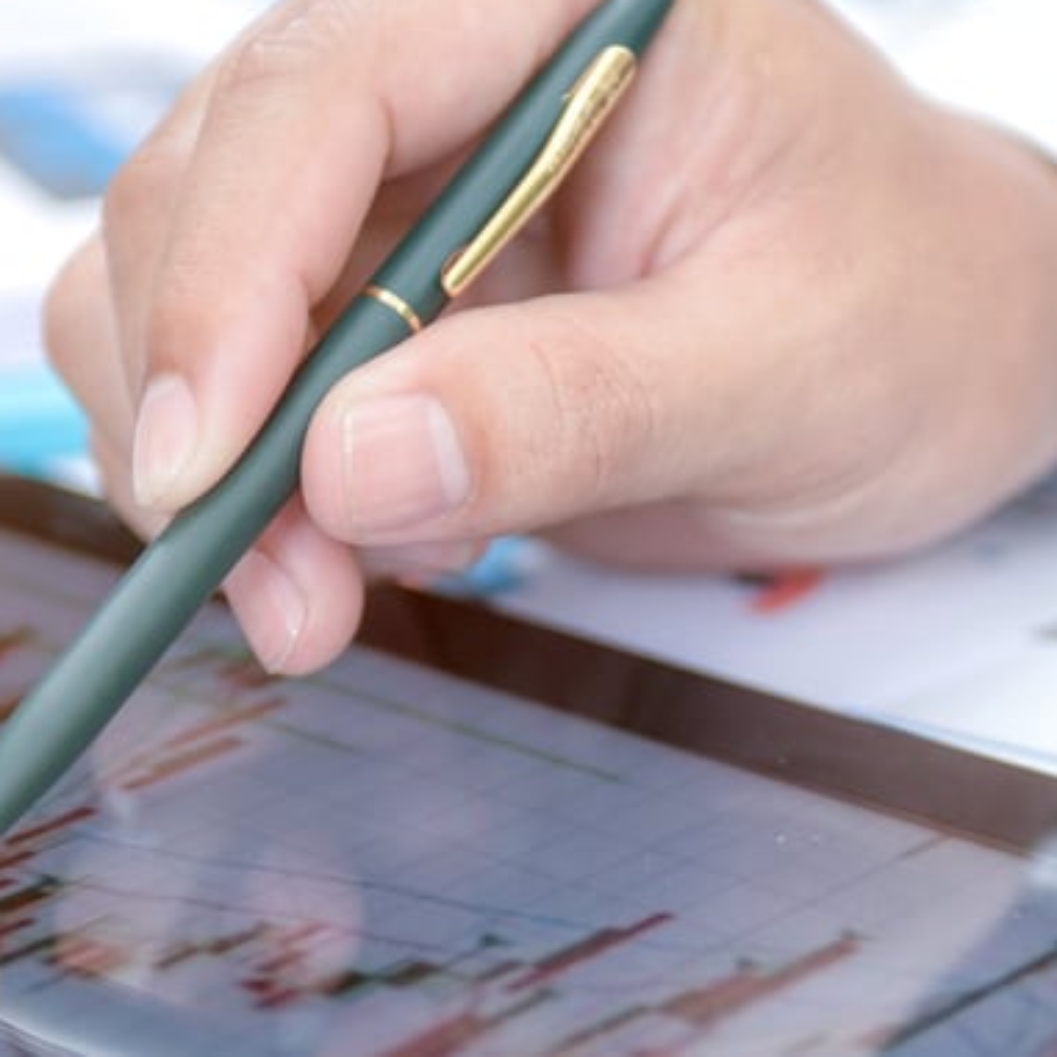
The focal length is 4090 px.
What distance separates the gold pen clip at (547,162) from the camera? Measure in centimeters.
44.8 cm.
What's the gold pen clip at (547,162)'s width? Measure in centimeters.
0.4 cm.
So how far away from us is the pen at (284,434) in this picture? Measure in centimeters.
42.5 cm.
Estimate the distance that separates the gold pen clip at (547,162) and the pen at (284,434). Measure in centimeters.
4.6 cm.
